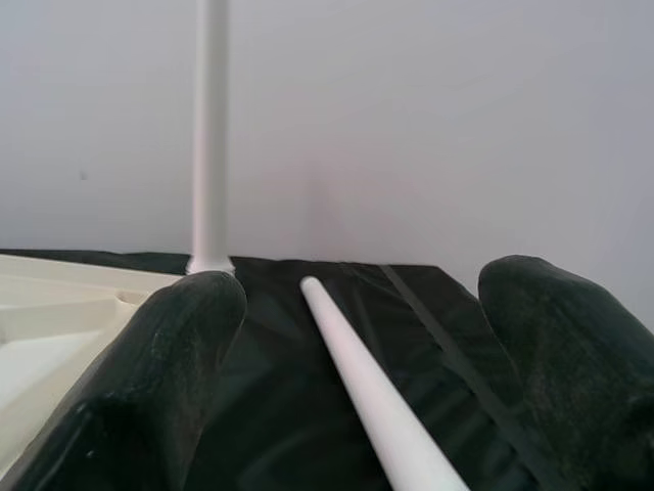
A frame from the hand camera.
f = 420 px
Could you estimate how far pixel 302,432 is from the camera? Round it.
11 inches

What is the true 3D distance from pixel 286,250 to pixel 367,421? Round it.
16 inches

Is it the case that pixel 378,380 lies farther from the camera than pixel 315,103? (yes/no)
No

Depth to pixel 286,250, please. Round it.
25 inches

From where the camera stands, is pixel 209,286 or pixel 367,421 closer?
Pixel 209,286

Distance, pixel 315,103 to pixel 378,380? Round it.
16 inches

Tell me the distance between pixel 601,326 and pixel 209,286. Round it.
3 inches

